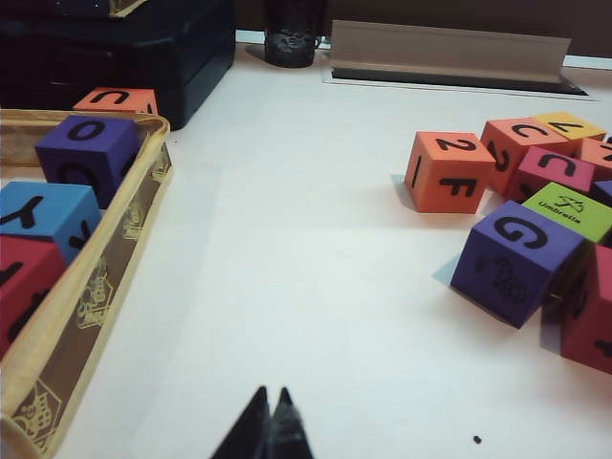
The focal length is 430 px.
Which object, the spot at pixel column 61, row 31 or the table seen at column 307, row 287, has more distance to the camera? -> spot at pixel column 61, row 31
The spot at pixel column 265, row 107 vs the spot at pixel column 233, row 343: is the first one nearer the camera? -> No.
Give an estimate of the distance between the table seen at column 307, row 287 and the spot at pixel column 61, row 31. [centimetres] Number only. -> 32.4
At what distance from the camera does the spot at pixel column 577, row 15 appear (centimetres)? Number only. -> 68.1
